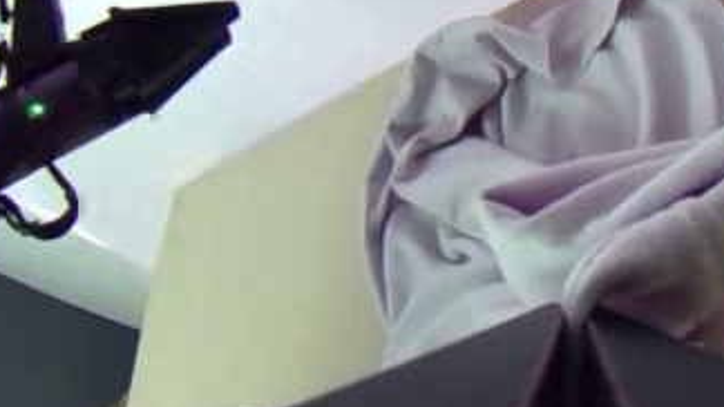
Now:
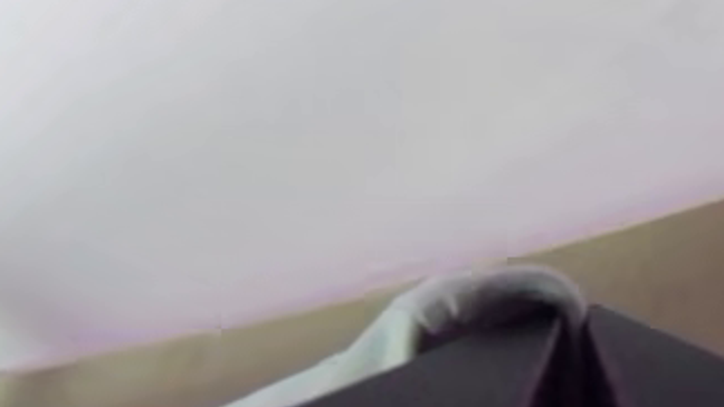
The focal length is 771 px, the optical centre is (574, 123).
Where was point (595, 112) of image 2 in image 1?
out of view
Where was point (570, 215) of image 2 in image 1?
out of view
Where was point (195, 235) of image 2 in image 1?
out of view
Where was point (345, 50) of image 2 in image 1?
out of view
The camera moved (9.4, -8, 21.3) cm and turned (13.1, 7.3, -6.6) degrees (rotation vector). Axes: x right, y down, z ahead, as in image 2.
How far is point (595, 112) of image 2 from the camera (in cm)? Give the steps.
Match in image 1: out of view, so can't triangulate
Depth by eye ≈ 25.3 cm
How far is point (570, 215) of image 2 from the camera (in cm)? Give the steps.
Match in image 1: out of view, so can't triangulate
Depth by eye ≈ 27.1 cm
